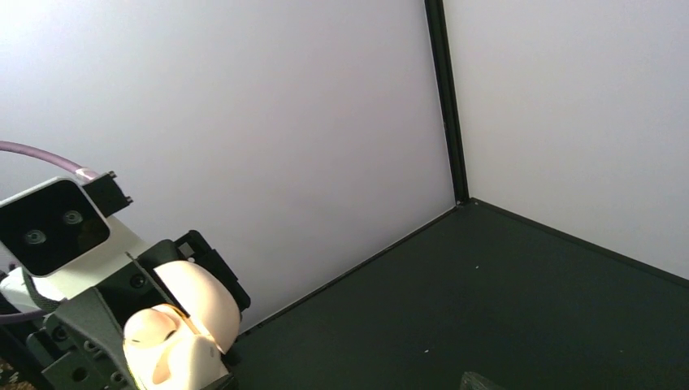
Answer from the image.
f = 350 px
Can you tell how far the point at (250, 340) is from the camera?

73.7 cm

From the camera's viewpoint, is the point at (509, 95) closer in than the point at (449, 322)?

No

Is the point at (50, 75) more than 30 cm from where the picture was taken?

Yes

Check: the point at (569, 140) nearer than 50 cm to camera?

No

From the camera, how far is the point at (54, 80)?

53.6 cm

How far is the point at (321, 41) from the point at (509, 95)?

40.5 cm

What's the range from the camera to the point at (321, 41)?

70.8 cm

